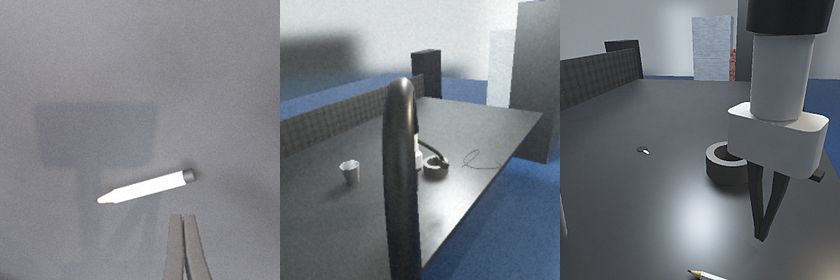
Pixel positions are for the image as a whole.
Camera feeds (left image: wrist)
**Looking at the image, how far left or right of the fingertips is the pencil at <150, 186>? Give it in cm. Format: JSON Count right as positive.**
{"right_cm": -1.9}

